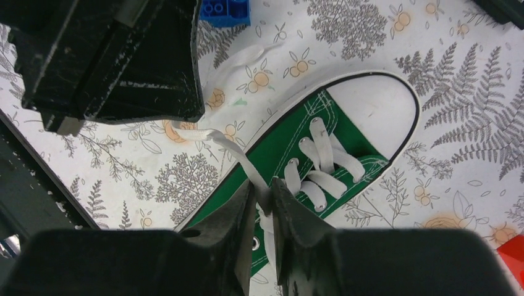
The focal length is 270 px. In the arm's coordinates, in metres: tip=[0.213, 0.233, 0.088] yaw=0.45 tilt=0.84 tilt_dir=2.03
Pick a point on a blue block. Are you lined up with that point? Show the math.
Blue block: at (226, 12)
Going straight down, the gripper lands at: (265, 173)
Offset right in the image ≈ -0.030 m
Offset up in the image ≈ 0.127 m
Image right, in the arm's axes = (cos(yaw), sin(yaw)) = (cos(0.45), sin(0.45)) = (0.900, 0.435)
Image up, in the arm's axes = (-sin(yaw), cos(yaw)) = (-0.435, 0.900)
Move = offset right × image right + offset up × image up = -0.030 × (0.900, 0.435) + 0.127 × (-0.435, 0.900) = (-0.082, 0.101) m
Goal = tip + move = (0.213, 0.233) + (-0.082, 0.101) = (0.131, 0.334) m
Distance to move = √((-0.082)² + 0.101²) = 0.130 m
Lined up (within 0.02 m)? 0.130 ≥ 0.02, so no
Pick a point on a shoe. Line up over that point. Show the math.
Shoe: at (333, 138)
Going straight down, the gripper lands at: (265, 173)
Offset right in the image ≈ 0.049 m
Offset up in the image ≈ 0.025 m
Image right, in the arm's axes = (cos(yaw), sin(yaw)) = (cos(0.45), sin(0.45)) = (0.900, 0.435)
Image up, in the arm's axes = (-sin(yaw), cos(yaw)) = (-0.435, 0.900)
Move = offset right × image right + offset up × image up = 0.049 × (0.900, 0.435) + 0.025 × (-0.435, 0.900) = (0.033, 0.044) m
Goal = tip + move = (0.213, 0.233) + (0.033, 0.044) = (0.246, 0.277) m
Distance to move = √(0.033² + 0.044²) = 0.055 m
Lined up to begin with (within 0.02 m)? 0.055 ≥ 0.02, so no
